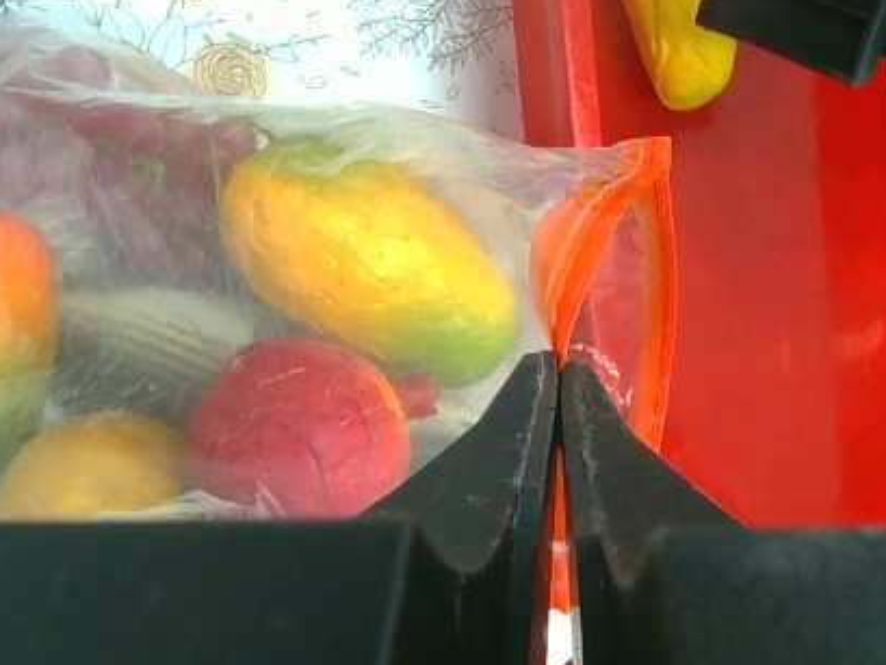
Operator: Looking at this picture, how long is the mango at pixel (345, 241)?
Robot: The length of the mango at pixel (345, 241) is about 10.3 centimetres.
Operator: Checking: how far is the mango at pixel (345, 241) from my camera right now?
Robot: From the lens, the mango at pixel (345, 241) is about 25.8 centimetres away.
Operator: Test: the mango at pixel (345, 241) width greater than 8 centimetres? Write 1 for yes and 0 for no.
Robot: 0
